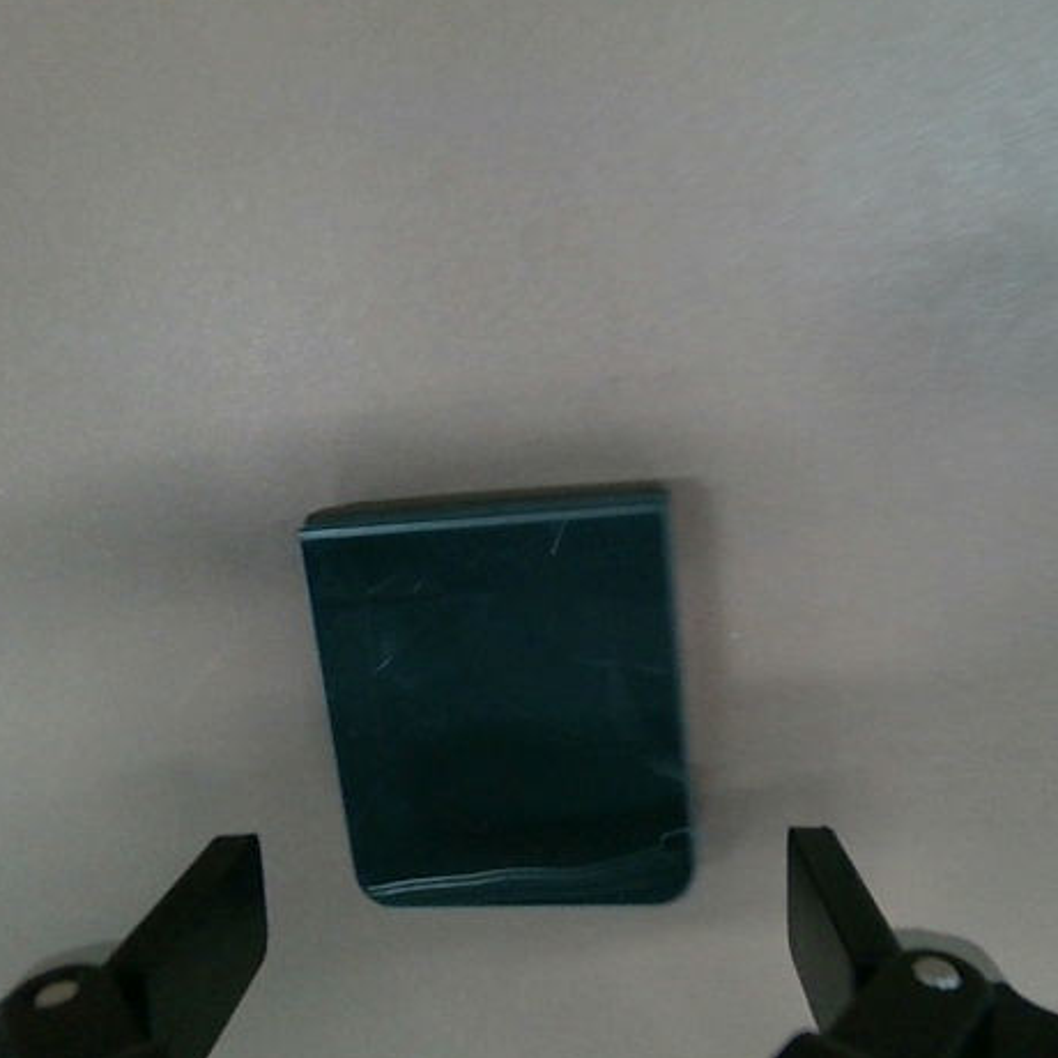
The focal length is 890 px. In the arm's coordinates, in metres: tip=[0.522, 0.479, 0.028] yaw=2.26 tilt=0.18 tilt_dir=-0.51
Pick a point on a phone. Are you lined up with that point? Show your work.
Phone: at (500, 700)
Where the gripper would land: (539, 815)
Gap right in the picture ~ -0.007 m
Gap up in the picture ~ 0.024 m
Picture right, in the arm's axes = (cos(yaw), sin(yaw)) = (cos(2.26), sin(2.26)) = (-0.636, 0.772)
Picture up, in the arm's axes = (-sin(yaw), cos(yaw)) = (-0.772, -0.636)
Move = gap right * picture right + gap up * picture up = -0.007 * (-0.636, 0.772) + 0.024 * (-0.772, -0.636) = (-0.014, -0.021) m
New position = tip + move = (0.522, 0.479) + (-0.014, -0.021) = (0.508, 0.458) m
Length of the move = sqrt((-0.014)**2 + (-0.021)**2) = 0.025 m
Lined up (within 0.02 m)? 0.025 >= 0.02, so no
